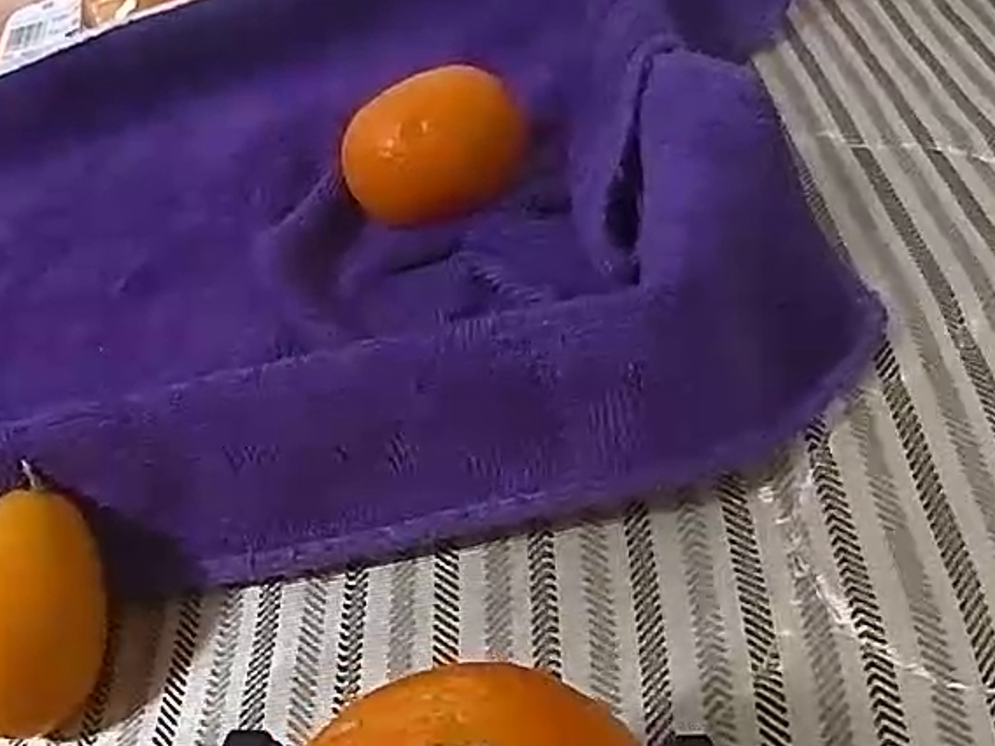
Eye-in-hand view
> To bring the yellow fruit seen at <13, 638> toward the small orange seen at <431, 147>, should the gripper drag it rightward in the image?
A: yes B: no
A
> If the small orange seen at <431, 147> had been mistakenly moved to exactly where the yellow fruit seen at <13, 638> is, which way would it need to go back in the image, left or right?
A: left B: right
B
